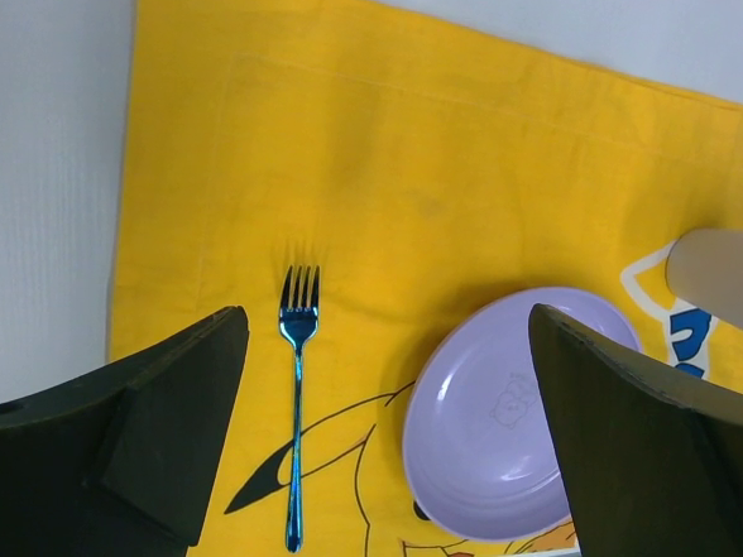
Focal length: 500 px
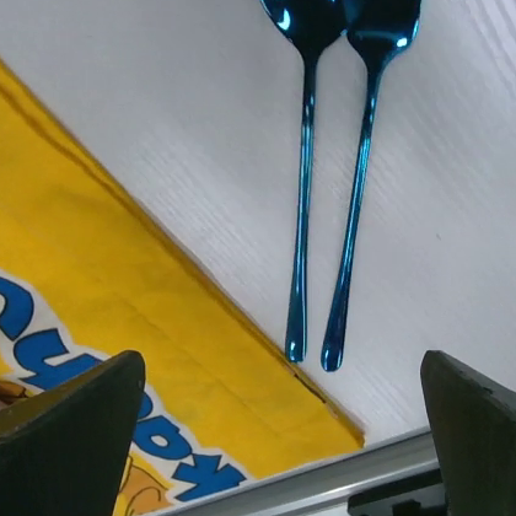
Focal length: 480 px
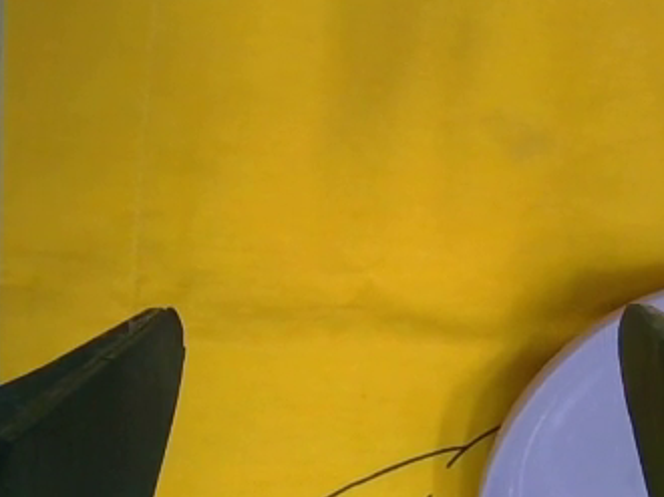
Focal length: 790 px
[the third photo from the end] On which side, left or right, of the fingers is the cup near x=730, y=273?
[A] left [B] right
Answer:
[B] right
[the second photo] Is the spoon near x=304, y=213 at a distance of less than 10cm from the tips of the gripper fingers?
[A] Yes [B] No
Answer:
[A] Yes
